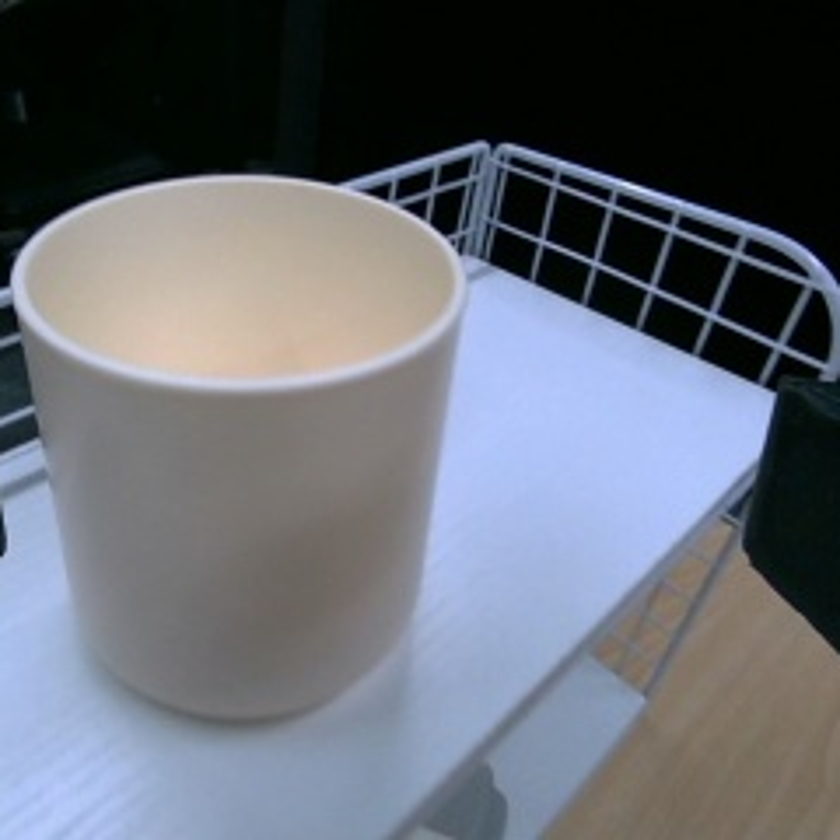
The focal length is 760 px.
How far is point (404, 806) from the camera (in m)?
0.150
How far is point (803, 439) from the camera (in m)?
0.081
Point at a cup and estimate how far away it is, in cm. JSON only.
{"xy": [239, 302], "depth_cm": 18.0}
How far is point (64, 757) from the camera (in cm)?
15.5
